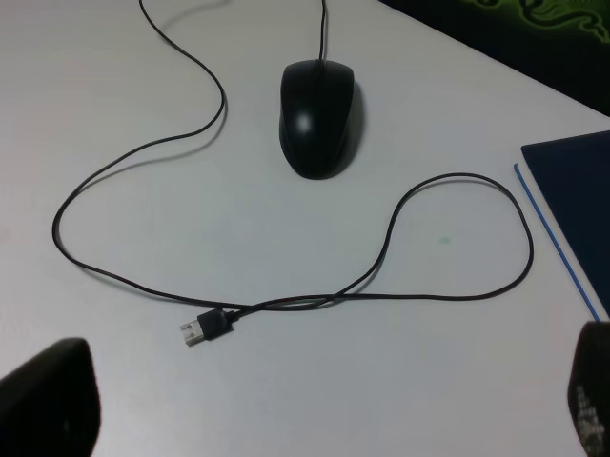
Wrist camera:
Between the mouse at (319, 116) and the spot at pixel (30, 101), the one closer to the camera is the mouse at (319, 116).
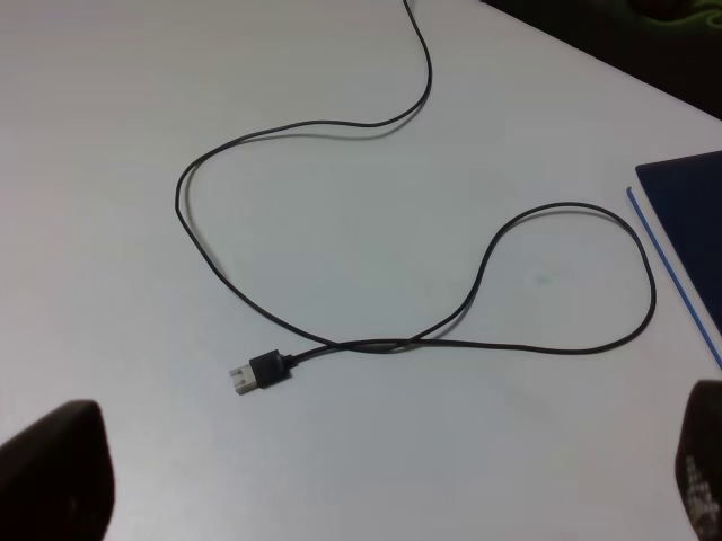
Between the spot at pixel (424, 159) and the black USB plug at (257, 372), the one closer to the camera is the black USB plug at (257, 372).
